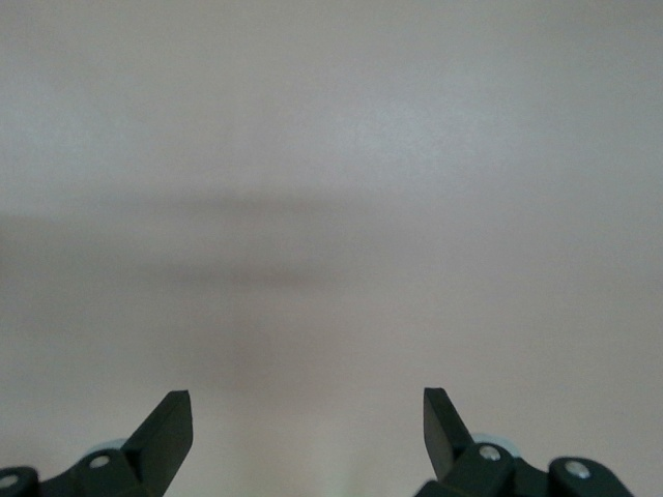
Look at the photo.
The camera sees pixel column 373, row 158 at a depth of 22.4 in.
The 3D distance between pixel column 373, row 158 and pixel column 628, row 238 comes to 15.4 in.
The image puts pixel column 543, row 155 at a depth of 22.1 in.
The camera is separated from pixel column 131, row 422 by 26.3 in.
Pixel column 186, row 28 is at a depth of 21.2 in.
